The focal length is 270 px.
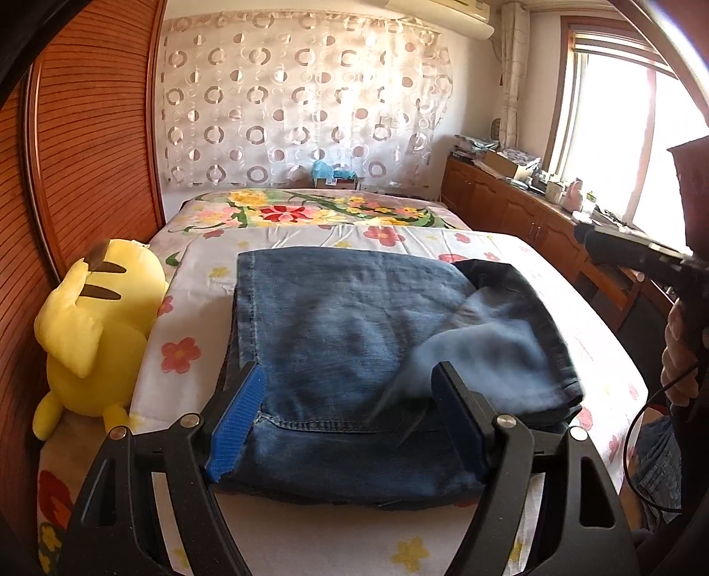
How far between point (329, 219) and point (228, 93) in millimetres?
1328

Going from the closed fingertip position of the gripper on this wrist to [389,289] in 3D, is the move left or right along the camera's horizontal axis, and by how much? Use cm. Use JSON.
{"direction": "right", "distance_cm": 4.2}

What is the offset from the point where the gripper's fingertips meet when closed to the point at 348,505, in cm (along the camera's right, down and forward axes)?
(0.1, 9.5, 0.5)

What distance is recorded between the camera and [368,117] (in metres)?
1.697

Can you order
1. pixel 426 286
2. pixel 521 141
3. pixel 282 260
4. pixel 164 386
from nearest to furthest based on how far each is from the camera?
pixel 164 386, pixel 282 260, pixel 426 286, pixel 521 141

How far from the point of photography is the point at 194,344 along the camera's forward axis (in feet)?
0.729

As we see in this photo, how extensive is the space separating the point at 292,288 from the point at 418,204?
142.6 centimetres

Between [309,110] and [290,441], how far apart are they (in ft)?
6.662

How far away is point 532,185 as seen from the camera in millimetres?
1466

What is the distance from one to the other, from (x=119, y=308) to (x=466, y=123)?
2498 millimetres

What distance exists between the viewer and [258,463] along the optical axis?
0.410 ft

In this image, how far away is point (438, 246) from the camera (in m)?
0.426

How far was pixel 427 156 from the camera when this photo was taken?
192.8 cm

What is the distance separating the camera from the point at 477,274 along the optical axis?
0.953 ft

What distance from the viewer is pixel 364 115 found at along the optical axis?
1687 mm

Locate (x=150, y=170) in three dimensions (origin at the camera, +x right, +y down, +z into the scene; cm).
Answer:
(-81.6, -52.7, 82.5)

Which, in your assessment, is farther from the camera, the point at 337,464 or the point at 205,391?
the point at 205,391

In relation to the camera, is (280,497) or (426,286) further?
(426,286)

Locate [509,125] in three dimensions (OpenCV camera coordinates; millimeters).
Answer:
(1232, -1311, 1511)

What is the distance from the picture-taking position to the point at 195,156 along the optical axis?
1.581m

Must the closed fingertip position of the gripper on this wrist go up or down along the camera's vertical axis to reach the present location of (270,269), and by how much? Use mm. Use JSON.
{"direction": "up", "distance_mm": 60}

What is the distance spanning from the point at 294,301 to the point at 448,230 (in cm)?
36.2

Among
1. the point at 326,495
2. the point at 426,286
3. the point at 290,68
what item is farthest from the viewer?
the point at 290,68

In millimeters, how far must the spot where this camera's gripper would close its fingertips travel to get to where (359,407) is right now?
54

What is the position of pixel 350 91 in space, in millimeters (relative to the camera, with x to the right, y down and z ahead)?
(22, -1471, 1547)

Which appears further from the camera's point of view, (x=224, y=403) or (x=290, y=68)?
(x=290, y=68)

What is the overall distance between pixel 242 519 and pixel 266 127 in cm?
205.6
